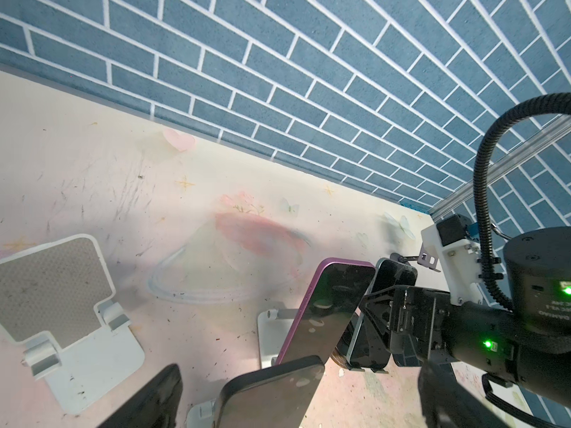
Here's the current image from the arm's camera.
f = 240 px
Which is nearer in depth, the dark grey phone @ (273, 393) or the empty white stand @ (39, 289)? The dark grey phone
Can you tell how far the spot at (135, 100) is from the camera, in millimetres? 448 millimetres
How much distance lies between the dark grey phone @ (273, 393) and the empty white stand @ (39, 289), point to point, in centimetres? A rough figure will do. 18 centimetres
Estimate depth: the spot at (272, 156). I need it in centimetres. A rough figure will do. 57 centimetres
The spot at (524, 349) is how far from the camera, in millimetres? 138 millimetres
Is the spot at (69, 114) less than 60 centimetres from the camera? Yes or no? Yes
